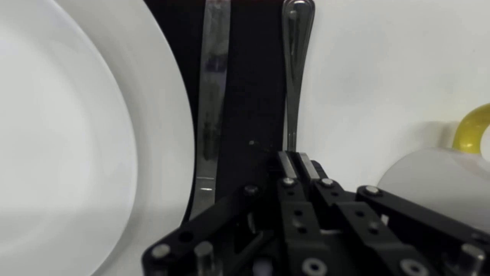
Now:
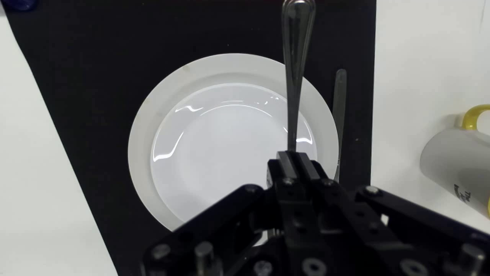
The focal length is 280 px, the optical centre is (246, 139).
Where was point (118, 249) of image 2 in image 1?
out of view
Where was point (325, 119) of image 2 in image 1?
[163, 78]
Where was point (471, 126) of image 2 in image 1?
[469, 146]
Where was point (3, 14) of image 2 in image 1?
out of view
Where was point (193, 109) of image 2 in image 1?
out of view
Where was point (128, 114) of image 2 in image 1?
out of view
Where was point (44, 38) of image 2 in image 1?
out of view
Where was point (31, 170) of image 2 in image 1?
out of view
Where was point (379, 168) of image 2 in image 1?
hidden
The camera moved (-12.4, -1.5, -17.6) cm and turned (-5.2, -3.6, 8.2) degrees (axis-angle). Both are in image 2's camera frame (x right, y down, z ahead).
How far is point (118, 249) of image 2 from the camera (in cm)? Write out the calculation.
Match in image 1: out of view, so can't triangulate
Depth by eye ~ 38.6 cm
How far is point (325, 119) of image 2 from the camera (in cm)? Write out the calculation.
Match in image 1: (163, 78)
Lens distortion: small
With the camera's turn undone = (163, 78) rotated by (5.2, 3.6, -8.2) degrees = (171, 64)
Disparity in x = 171 - 325 = -154 px
Pixels from centre = 171 - 246 = -75 px
Depth = (focal length * move right - pixels from centre * move ahead) / disparity = (280 * (-12.4) - (-75) * (-17.6)) / (-154) = (-3472 - 1320) / (-154) = -4792 / (-154) = 31.1 cm
